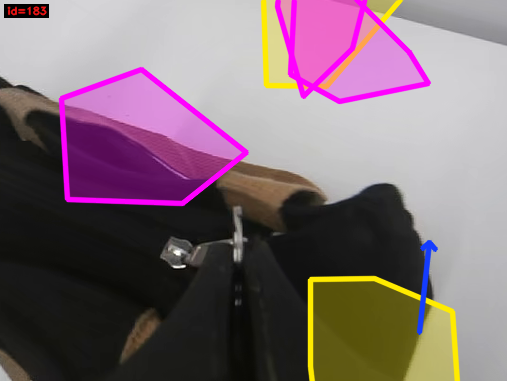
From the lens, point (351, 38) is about 380 millimetres away.
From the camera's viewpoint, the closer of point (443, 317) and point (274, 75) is point (443, 317).
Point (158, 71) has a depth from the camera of 417 millimetres.
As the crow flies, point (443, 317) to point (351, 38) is 224 millimetres.
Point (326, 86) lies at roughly 369 millimetres from the camera.
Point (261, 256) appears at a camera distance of 107 millimetres.
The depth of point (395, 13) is 412 millimetres.
